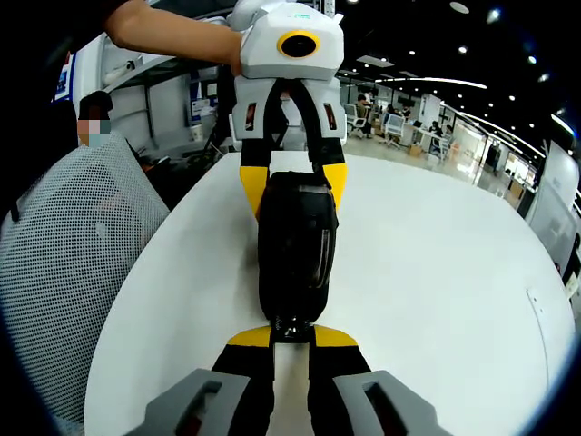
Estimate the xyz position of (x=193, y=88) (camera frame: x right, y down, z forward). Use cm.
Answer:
(-132.3, -190.7, 177.2)

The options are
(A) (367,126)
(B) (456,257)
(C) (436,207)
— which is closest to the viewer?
(B) (456,257)

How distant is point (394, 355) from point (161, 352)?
0.172 meters

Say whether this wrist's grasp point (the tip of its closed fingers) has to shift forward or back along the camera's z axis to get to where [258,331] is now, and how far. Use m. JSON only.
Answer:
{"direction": "back", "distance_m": 0.032}

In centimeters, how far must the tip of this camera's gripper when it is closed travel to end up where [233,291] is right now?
5.9

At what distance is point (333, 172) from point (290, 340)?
125 millimetres

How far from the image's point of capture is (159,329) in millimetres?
110

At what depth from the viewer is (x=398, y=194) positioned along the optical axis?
0.976 feet

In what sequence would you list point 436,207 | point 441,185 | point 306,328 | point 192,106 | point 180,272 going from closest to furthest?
point 306,328 < point 180,272 < point 436,207 < point 441,185 < point 192,106

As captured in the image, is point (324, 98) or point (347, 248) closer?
point (324, 98)

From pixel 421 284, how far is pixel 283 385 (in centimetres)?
15.4

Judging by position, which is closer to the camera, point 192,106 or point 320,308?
point 320,308

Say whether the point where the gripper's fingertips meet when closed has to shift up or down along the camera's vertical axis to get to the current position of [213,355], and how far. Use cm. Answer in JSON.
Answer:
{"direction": "down", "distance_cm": 2.3}

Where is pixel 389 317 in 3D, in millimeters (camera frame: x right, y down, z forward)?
(79, 70, 132)

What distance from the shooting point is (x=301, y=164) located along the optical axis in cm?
39.2

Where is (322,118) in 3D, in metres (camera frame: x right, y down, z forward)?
(0.024, -0.091, 0.135)

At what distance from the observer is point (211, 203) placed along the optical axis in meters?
0.248

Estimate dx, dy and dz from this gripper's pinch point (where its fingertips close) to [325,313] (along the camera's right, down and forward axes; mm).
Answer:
(20, 1, 11)

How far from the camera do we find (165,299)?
0.434 feet

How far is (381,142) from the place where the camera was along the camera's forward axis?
398.4cm

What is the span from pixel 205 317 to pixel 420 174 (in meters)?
0.533

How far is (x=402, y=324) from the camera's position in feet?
0.412

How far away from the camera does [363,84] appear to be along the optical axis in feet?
12.540

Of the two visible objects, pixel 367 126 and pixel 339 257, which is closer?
pixel 339 257

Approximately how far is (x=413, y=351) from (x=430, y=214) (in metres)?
0.234

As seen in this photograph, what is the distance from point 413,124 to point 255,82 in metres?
5.069

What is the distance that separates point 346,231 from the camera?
21.3 cm
